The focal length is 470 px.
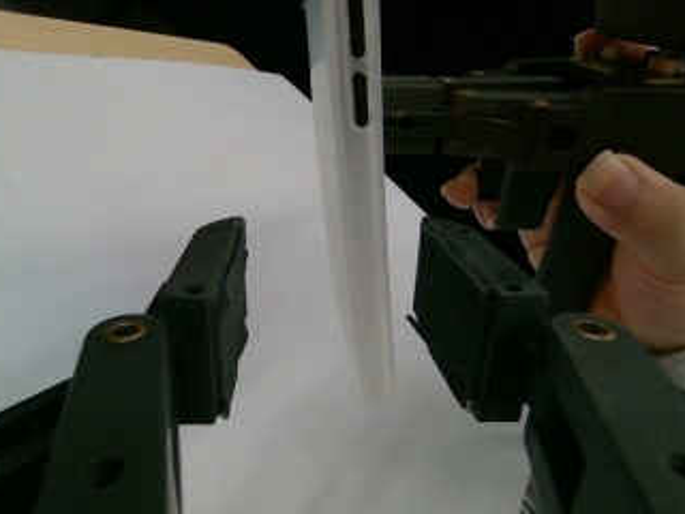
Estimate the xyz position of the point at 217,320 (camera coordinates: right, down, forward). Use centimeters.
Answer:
(-2.1, 1.1, 7.7)

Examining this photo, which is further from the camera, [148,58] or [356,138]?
[148,58]

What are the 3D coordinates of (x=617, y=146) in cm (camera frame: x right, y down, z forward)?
(8.5, -3.4, 15.1)

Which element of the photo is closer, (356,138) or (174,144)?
(356,138)

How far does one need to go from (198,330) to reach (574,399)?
0.056 m

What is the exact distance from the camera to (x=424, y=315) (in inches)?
4.20

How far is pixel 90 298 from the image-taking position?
244 millimetres

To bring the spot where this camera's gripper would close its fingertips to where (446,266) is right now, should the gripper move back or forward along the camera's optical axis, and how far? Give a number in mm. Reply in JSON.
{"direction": "back", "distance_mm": 21}

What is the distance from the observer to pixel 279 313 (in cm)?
32.1

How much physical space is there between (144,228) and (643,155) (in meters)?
0.271

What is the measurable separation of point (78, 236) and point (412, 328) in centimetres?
26.4

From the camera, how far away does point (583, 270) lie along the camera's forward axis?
20.4 centimetres

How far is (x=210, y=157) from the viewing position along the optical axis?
401 mm

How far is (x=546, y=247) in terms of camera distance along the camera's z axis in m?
0.208

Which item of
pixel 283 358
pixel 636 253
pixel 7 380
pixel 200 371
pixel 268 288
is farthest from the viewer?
pixel 268 288

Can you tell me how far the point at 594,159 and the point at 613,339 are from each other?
0.310 ft

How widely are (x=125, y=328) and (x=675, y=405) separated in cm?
7.6

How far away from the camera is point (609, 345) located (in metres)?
0.071

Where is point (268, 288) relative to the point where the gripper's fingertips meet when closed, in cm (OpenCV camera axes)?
(-5.3, 1.5, 21.8)

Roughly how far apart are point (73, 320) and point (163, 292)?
192 mm

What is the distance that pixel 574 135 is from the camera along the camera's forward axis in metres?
0.148

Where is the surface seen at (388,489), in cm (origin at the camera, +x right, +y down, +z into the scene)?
(2.6, 13.6, 27.5)

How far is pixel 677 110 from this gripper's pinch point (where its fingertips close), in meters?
0.116

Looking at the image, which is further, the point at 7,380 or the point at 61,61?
the point at 61,61

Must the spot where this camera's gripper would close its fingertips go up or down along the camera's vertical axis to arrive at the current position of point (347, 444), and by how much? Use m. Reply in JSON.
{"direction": "down", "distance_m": 0.105}

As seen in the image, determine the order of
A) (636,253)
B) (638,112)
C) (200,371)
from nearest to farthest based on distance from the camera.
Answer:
1. (200,371)
2. (638,112)
3. (636,253)

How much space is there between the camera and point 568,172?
0.153 m
